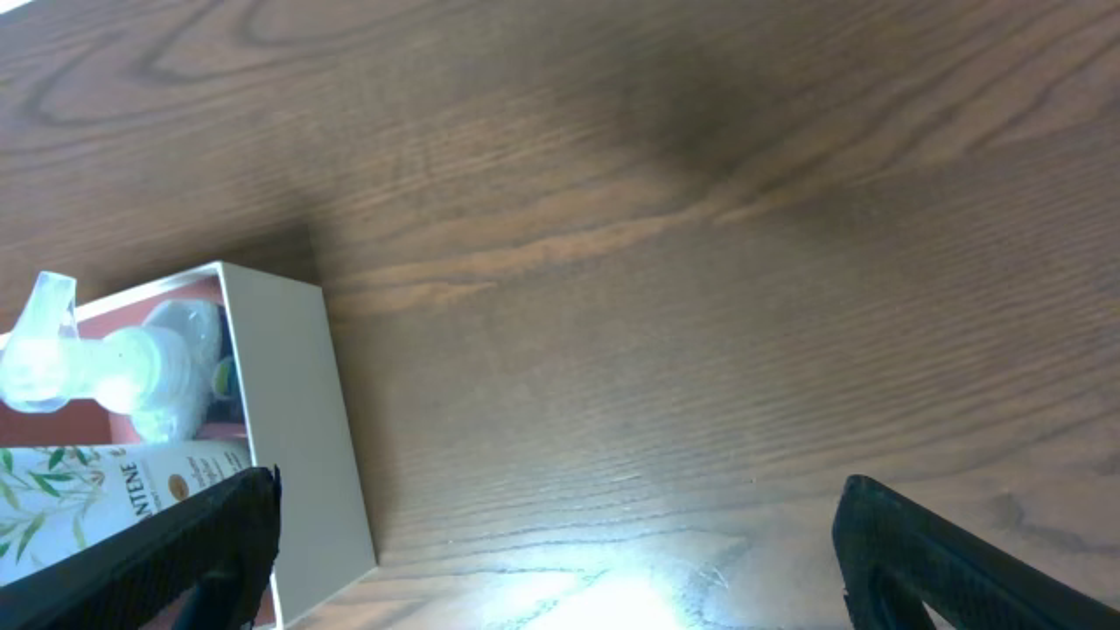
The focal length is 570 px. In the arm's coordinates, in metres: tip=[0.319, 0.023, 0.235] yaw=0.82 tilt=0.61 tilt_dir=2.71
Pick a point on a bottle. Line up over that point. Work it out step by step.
Bottle: at (142, 370)
Where the gripper would land: (646, 433)
Error right in the picture ≈ -0.220 m
Error up in the picture ≈ 0.031 m
Picture right, in the arm's axes = (cos(yaw), sin(yaw)) = (cos(0.82), sin(0.82)) = (0.682, 0.731)
Picture up, in the arm's axes = (-sin(yaw), cos(yaw)) = (-0.731, 0.682)
Move = error right * picture right + error up * picture up = -0.220 * (0.682, 0.731) + 0.031 * (-0.731, 0.682) = (-0.173, -0.140) m
Target = tip + move = (0.319, 0.023) + (-0.173, -0.140) = (0.146, -0.117) m
Length of the move = sqrt((-0.173)^2 + (-0.140)^2) = 0.223 m
Lined up to begin with (within 0.02 m)? 0.223 >= 0.02, so no
